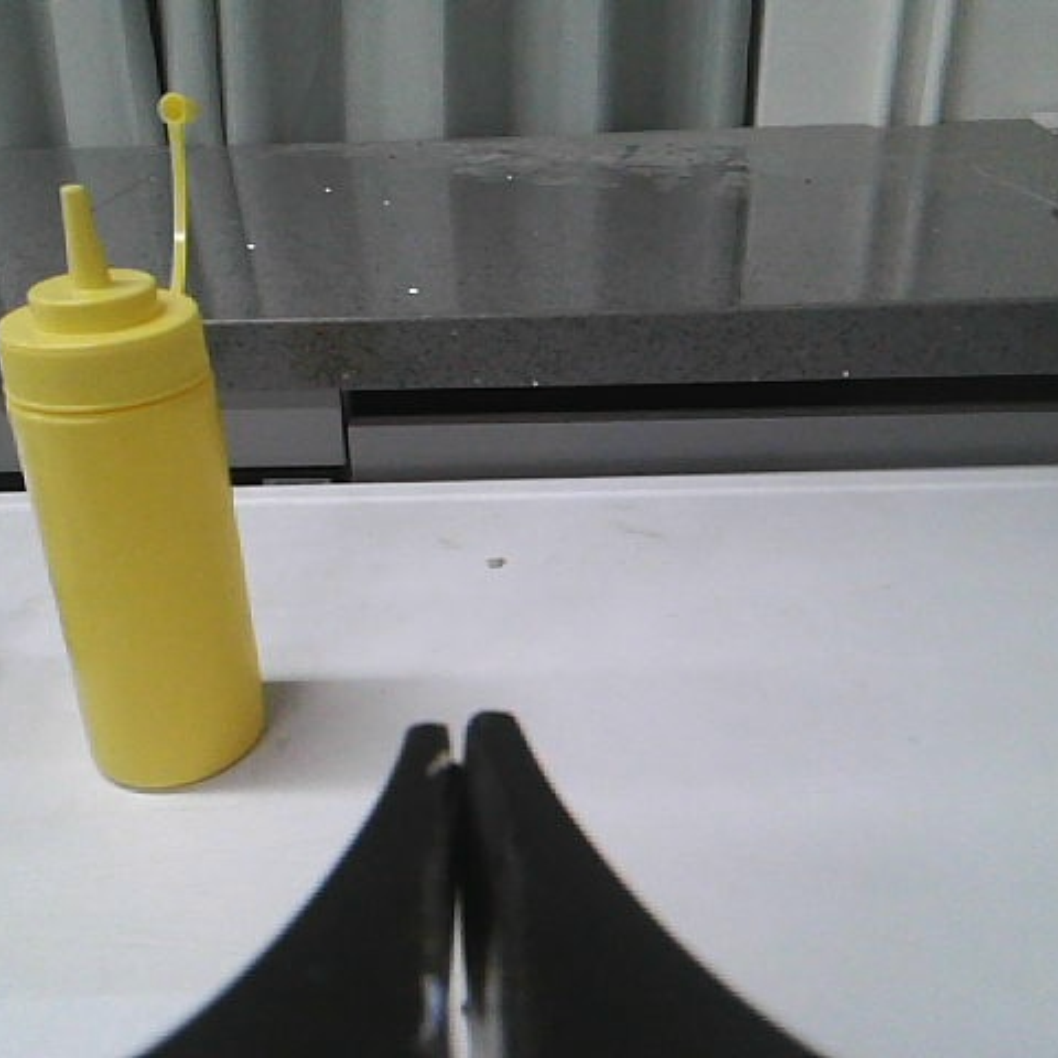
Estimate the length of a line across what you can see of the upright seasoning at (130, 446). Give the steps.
Physical span ≈ 6.0 cm
Opposite edges: (21, 460), (223, 436)
Span in pixels = sqrt((223 - 21)^2 + (460 - 436)^2) = 203 px
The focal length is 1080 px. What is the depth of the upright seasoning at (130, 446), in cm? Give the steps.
Distance from the camera = focal length * physical span / span in pixels = 1080 * 6.0 / 203 = 31.9 cm
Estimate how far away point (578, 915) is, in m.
0.08
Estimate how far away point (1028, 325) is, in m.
0.54
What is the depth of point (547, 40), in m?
1.12
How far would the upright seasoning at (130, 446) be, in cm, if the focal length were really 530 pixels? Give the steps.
Distance from the camera = focal length * physical span / span in pixels = 530 * 6.0 / 203 = 15.7 cm
